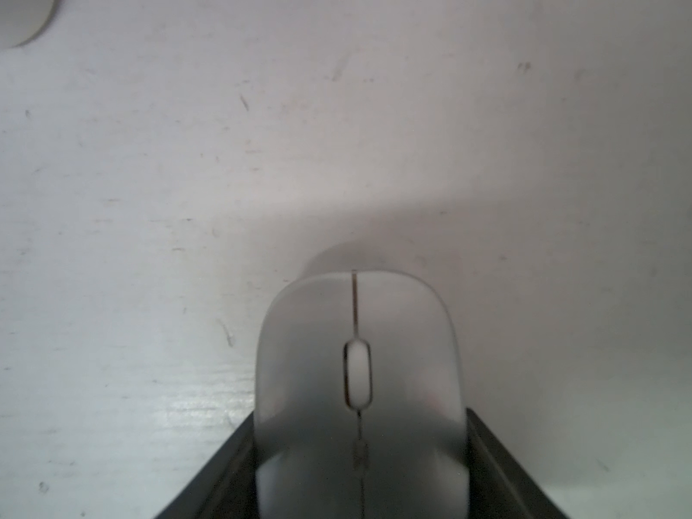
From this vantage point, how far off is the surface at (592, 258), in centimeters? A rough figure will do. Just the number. 9
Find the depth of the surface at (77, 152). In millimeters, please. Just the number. 91
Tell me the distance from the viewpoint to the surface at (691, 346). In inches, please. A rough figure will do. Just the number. 4
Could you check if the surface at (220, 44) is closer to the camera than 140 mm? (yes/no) Yes.
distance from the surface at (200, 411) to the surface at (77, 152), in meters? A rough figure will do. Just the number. 0.08
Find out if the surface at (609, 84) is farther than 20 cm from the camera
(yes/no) No.
